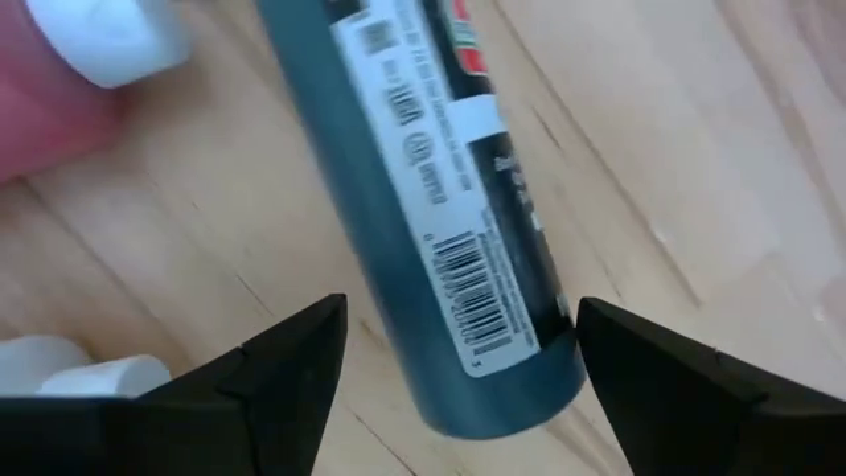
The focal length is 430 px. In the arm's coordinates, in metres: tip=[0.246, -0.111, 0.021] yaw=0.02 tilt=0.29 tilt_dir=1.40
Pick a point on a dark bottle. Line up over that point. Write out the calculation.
Dark bottle: pixel (423, 210)
Where the gripper would land: (465, 313)
Offset right in the picture ≈ -0.011 m
Offset up in the picture ≈ 0.025 m
Picture right, in the arm's axes = (cos(yaw), sin(yaw)) = (cos(0.02), sin(0.02)) = (1.000, 0.020)
Picture up, in the arm's axes = (-sin(yaw), cos(yaw)) = (-0.020, 1.000)
Move = offset right * picture right + offset up * picture up = -0.011 * (1.000, 0.020) + 0.025 * (-0.020, 1.000) = (-0.011, 0.025) m
Goal = tip + move = (0.246, -0.111) + (-0.011, 0.025) = (0.235, -0.086) m
Distance to move = sqrt((-0.011)^2 + 0.025^2) = 0.027 m
Lined up to begin with (within 0.02 m)? 0.027 >= 0.02, so no
